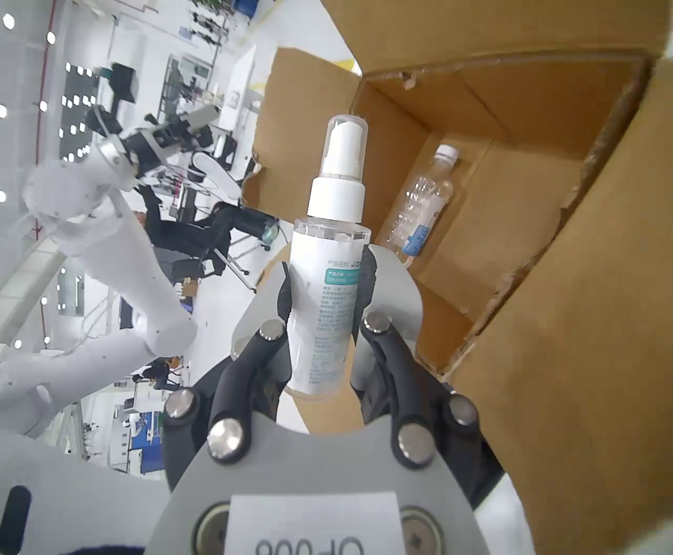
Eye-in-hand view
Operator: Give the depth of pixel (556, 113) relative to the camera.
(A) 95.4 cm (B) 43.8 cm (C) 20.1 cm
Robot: C
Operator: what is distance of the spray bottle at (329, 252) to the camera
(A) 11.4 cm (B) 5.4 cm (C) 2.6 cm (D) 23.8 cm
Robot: A
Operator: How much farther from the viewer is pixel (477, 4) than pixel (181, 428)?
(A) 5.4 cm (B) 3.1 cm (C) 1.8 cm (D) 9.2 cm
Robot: D
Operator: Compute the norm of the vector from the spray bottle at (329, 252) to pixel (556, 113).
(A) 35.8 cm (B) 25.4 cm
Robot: B
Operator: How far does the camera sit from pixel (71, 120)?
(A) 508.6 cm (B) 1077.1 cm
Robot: A
